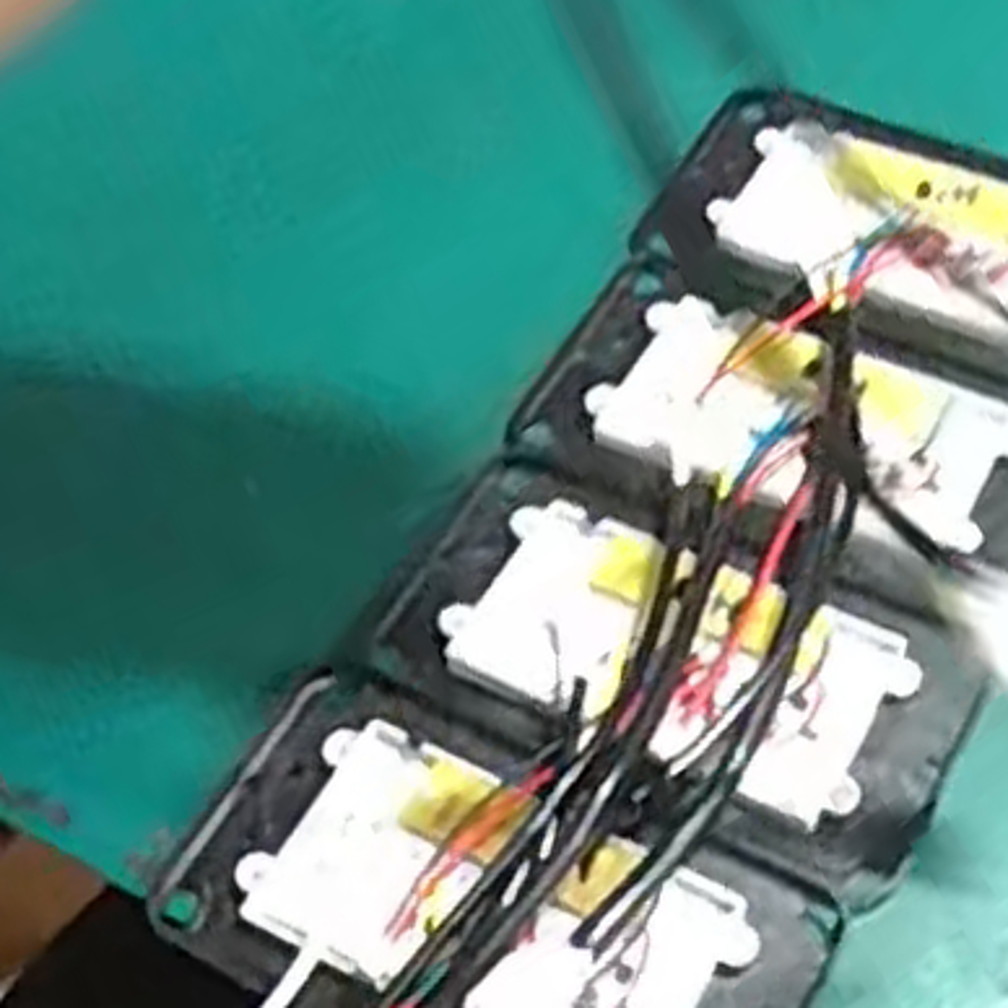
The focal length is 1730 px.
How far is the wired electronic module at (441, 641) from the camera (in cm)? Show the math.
Opposite edges: (428, 542), (939, 800)
Physical size ≈ 14.6 cm
Apparent size = √((939 − 428)² + (800 − 542)²) = 572 px
Depth = focal length × physical size ÷ apparent size = 1730 × 14.6 ÷ 572 = 44.2 cm
